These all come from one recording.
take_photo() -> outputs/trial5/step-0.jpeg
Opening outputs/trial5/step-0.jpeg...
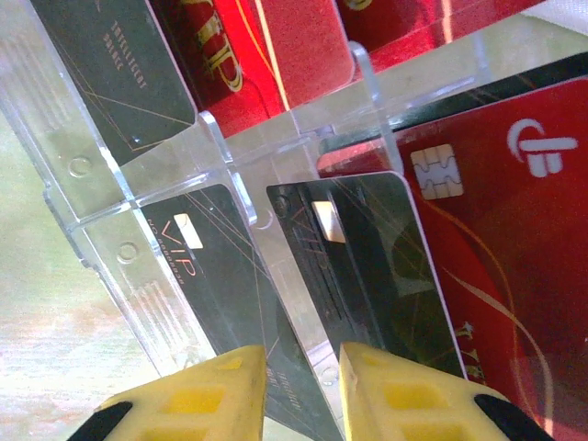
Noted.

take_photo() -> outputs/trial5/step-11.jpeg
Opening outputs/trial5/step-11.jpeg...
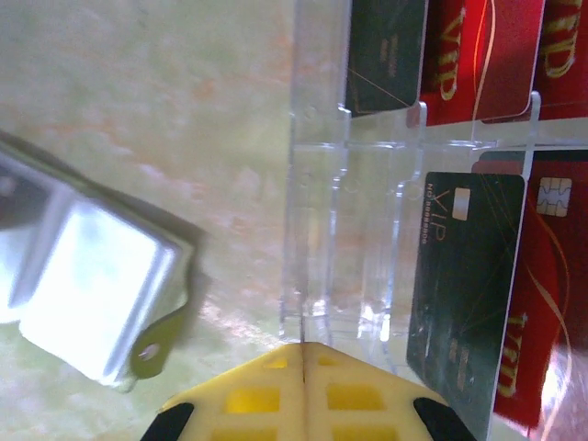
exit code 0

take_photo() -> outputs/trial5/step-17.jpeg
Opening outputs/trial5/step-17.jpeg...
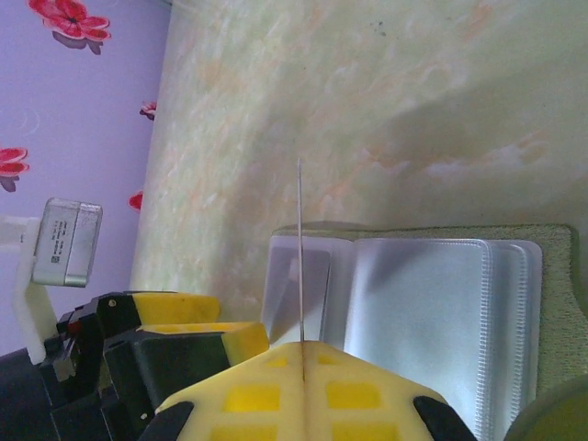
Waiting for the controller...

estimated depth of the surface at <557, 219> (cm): 10.2
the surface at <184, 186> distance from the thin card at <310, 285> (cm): 27.1
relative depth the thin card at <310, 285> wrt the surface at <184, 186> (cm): -22.6
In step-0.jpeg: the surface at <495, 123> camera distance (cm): 6.2
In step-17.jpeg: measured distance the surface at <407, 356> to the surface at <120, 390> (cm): 11.3
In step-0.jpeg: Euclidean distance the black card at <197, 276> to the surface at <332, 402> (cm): 5.3
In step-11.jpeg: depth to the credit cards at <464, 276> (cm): 12.3
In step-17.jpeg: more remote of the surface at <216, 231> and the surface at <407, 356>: surface at <216, 231>
